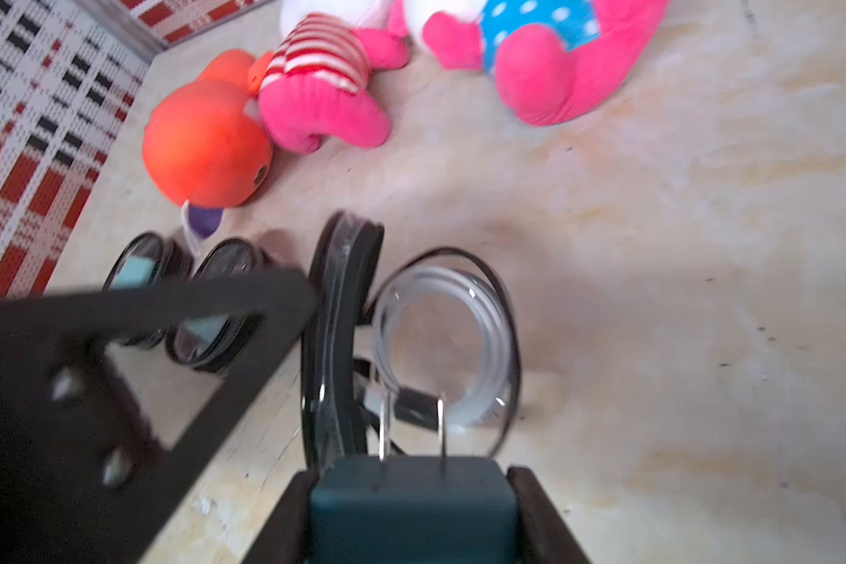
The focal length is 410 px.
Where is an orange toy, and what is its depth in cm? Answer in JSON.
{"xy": [207, 146], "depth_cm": 33.3}
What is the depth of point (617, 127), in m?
0.266
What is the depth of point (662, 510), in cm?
18.6
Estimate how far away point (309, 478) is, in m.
0.093
